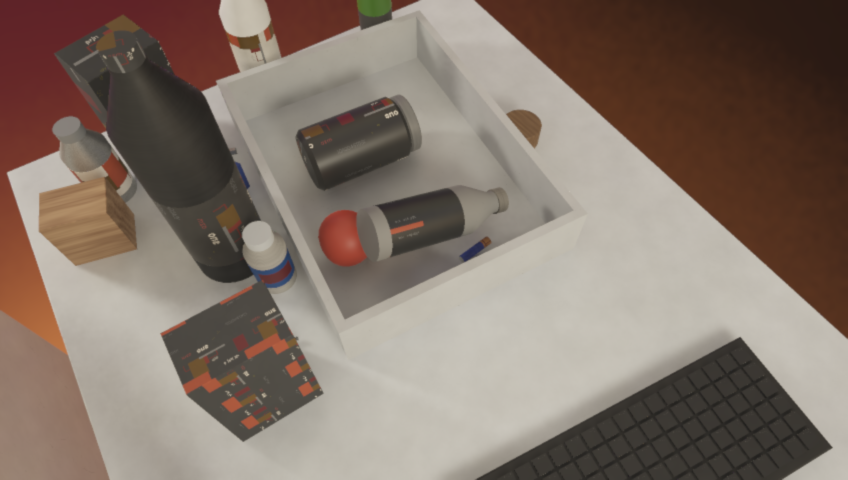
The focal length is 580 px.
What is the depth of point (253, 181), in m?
0.761
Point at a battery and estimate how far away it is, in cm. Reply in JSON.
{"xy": [475, 249], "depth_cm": 68.8}
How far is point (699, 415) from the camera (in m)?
0.582
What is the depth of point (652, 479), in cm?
55.1
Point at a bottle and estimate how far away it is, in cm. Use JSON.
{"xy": [425, 219], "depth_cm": 61.5}
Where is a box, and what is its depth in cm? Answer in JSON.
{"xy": [242, 362], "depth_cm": 46.2}
